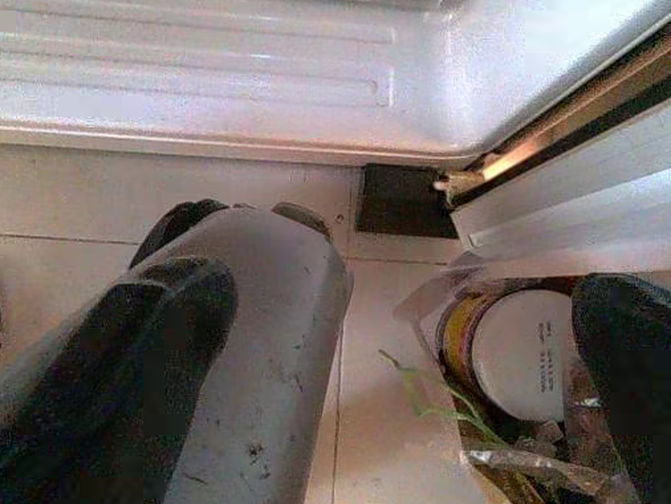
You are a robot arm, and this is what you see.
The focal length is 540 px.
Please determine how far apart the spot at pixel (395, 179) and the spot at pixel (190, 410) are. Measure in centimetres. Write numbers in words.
Forty-four centimetres.
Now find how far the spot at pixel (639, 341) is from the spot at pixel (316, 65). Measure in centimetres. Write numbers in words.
Forty-one centimetres.
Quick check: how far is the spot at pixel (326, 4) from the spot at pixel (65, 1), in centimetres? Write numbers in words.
Twenty centimetres.
